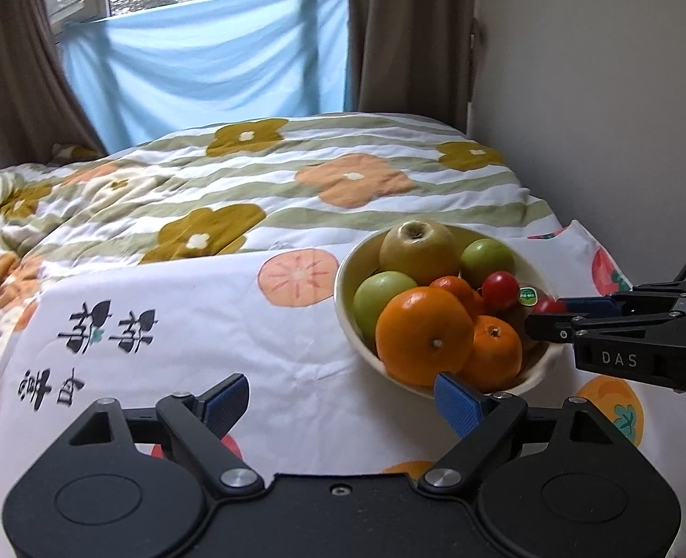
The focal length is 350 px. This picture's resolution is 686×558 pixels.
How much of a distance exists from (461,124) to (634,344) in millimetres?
1479

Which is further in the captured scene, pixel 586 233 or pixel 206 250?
pixel 206 250

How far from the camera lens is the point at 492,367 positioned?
0.213 metres

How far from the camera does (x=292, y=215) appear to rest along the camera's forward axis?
73.0 cm

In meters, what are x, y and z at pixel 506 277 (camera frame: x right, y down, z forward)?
(0.129, -0.003, 0.253)

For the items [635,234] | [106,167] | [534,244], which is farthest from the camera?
[106,167]

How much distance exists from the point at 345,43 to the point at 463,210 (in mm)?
1079

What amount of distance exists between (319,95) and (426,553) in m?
1.660

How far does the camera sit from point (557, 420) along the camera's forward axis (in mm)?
79

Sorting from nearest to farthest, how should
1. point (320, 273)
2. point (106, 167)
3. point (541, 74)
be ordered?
point (320, 273) → point (541, 74) → point (106, 167)

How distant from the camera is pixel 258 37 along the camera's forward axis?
3.906 feet

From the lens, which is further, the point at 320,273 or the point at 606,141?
the point at 606,141

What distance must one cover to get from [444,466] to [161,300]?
0.325m

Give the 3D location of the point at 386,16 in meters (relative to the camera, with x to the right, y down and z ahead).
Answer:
(0.170, -1.031, 1.054)

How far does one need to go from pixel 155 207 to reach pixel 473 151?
944 mm

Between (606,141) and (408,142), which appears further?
(408,142)

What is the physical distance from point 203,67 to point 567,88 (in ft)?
4.578

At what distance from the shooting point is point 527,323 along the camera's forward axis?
211mm

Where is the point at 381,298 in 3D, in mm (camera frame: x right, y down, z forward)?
(27, 14, 245)

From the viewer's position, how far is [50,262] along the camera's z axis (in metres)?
0.681

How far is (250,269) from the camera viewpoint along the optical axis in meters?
0.348

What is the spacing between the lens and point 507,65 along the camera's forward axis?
3.197 ft

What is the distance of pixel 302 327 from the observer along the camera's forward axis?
293mm
